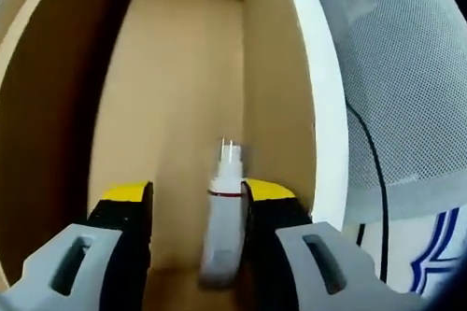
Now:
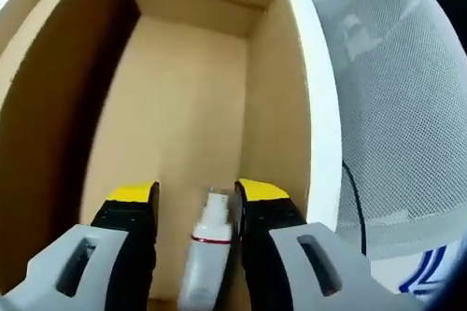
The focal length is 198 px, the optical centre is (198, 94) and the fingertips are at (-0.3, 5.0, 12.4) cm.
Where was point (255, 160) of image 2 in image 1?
[259, 129]
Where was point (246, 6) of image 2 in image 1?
out of view
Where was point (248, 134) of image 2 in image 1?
[249, 95]
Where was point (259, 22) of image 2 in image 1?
out of view
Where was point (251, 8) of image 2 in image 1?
out of view
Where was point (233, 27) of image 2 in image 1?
out of view
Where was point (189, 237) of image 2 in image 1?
[207, 192]
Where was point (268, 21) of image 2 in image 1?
out of view
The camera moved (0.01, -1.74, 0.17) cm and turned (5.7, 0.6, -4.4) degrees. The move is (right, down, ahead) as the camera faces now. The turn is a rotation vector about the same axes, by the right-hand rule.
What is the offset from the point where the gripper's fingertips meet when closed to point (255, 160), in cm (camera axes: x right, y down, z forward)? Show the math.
In image 1: (259, 129)
Lens distortion: too large to triangulate
Depth by eye ≈ 13.6 cm
Right of the camera ≈ 4.2 cm
Down from the camera ≈ 4.8 cm
From the fingertips = (right, down, depth) - fingertips = (4.2, 4.8, 13.6) - (-0.3, 5.0, 12.4) = (4.5, -0.2, 1.2) cm
Between the fingers? maybe
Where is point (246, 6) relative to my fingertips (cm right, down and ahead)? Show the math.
In image 1: out of view, so can't triangulate
Depth by eye ≈ 17.3 cm
Right of the camera ≈ 4.6 cm
Down from the camera ≈ -8.6 cm
From the fingertips = (right, down, depth) - fingertips = (4.6, -8.6, 17.3) - (-0.3, 5.0, 12.4) = (4.9, -13.6, 4.9) cm
Between the fingers? no
